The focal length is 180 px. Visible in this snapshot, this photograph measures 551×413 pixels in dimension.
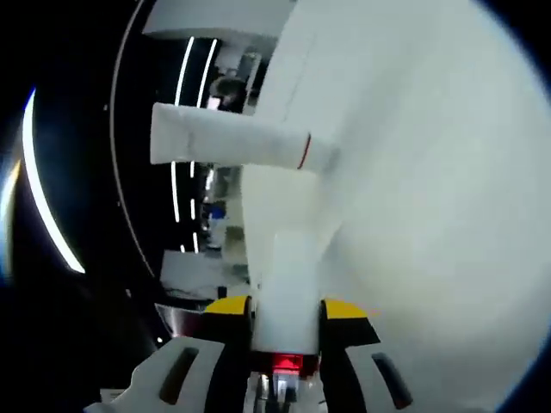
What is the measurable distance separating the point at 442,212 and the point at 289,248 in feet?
0.33

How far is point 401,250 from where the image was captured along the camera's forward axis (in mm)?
104

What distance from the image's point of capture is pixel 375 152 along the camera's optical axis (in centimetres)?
13.0

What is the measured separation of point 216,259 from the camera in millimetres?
3865

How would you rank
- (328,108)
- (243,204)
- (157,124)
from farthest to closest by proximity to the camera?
(243,204) → (328,108) → (157,124)

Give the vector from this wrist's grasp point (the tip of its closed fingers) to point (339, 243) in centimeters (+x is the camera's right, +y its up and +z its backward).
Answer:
(4.0, 2.8, -4.3)

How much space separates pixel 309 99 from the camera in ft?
0.81

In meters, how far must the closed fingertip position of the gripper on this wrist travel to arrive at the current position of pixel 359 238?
0.06

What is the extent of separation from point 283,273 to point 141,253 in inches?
165.68

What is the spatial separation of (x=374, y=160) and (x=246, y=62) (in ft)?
13.23

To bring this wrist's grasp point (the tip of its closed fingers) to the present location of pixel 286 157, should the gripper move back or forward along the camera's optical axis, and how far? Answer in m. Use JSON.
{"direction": "forward", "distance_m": 0.047}

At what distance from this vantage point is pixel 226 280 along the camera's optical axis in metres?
4.08

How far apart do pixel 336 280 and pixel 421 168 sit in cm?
12.8

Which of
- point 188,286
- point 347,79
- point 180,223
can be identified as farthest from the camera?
point 180,223

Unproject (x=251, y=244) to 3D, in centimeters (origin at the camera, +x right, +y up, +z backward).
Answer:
(-11.4, -9.7, -58.9)

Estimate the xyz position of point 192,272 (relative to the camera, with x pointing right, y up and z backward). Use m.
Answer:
(-2.332, -1.414, -3.942)

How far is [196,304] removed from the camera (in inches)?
147.39

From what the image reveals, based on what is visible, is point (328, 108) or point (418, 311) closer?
point (418, 311)

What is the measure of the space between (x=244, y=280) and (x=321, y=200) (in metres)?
4.39

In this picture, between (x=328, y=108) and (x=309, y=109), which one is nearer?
(x=328, y=108)

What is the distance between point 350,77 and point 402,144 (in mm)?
114

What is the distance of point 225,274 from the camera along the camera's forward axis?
13.384 ft

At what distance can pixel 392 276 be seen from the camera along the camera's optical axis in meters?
0.11

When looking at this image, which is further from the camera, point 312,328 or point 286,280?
point 286,280

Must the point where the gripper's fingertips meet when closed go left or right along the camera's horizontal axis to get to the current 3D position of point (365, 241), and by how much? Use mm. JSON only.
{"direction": "right", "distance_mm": 53}

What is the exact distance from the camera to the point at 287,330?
0.244 feet

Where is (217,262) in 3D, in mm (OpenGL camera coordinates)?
(-1626, -1119, -3978)
